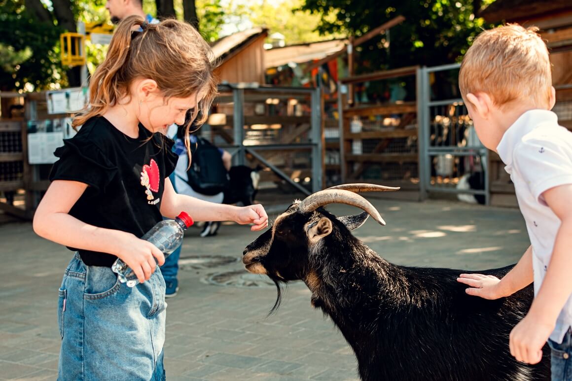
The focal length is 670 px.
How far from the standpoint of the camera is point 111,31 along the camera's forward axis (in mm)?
11078

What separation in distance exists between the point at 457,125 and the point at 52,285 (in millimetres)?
8628

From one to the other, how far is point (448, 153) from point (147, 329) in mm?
10973

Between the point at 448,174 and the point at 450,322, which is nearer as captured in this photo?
the point at 450,322

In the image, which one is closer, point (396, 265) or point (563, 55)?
point (396, 265)

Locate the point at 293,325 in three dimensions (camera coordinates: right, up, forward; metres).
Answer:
(0.06, -1.07, 5.28)

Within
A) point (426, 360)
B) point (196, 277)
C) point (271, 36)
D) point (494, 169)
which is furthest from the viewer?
point (271, 36)

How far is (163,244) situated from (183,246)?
656cm

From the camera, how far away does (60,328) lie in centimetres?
263

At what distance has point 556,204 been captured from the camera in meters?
1.93

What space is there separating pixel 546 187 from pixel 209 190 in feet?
25.2

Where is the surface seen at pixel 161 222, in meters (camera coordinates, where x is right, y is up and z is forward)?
(-0.50, -0.13, 2.71)

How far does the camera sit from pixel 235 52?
1991 cm

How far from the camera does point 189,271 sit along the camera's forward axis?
24.6 feet

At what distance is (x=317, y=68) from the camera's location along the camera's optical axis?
20.1 meters

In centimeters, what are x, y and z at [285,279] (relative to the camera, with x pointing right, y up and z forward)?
(0, -45, 341)

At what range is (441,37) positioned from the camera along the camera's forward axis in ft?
61.7

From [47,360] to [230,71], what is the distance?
53.4 ft

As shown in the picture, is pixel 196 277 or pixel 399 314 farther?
pixel 196 277

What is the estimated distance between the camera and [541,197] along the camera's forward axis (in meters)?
2.03

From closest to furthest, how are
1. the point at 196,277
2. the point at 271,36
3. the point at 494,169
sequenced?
the point at 196,277 < the point at 494,169 < the point at 271,36

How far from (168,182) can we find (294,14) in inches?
802

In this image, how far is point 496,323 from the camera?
296cm
